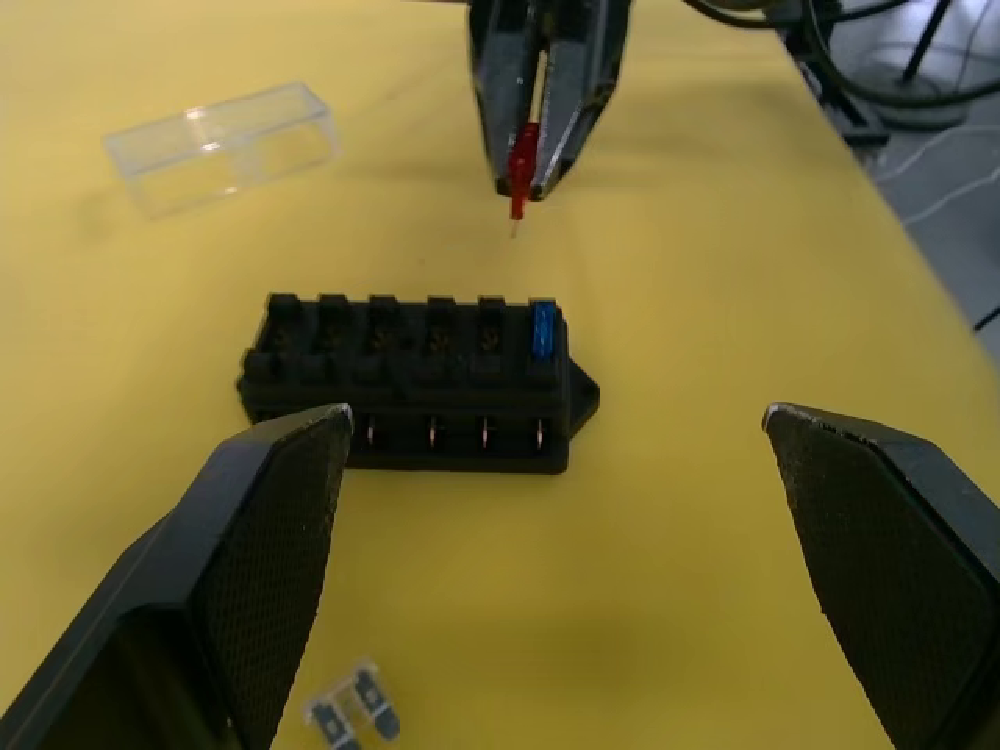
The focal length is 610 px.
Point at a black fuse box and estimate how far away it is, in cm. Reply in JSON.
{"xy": [453, 386], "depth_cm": 15.7}
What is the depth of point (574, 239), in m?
0.214
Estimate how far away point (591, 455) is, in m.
0.168
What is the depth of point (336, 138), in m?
0.272
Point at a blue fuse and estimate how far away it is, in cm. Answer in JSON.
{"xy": [542, 332], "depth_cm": 15.5}
